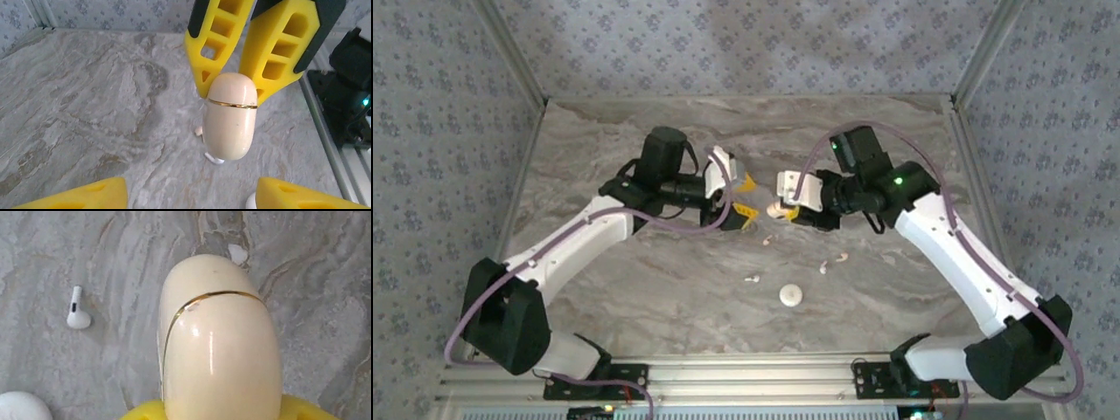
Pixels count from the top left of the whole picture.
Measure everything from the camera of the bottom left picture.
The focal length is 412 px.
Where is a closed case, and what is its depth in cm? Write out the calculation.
Pixel: (217, 352)
Opposite edges: (161, 387), (282, 377)
Size in pixels = √((282 − 161)² + (387 − 377)²) = 121 px
Real size ≈ 2.3 cm
Depth = focal length × real size ÷ size in pixels = 412 × 2.3 ÷ 121 = 7.8 cm
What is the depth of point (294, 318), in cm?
35.8
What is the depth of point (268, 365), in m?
0.08
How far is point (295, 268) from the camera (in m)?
0.37
